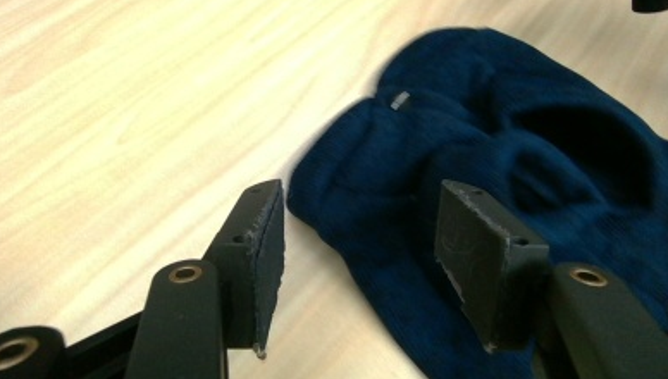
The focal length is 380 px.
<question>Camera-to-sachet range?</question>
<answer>I can't find the sachet in this picture.</answer>
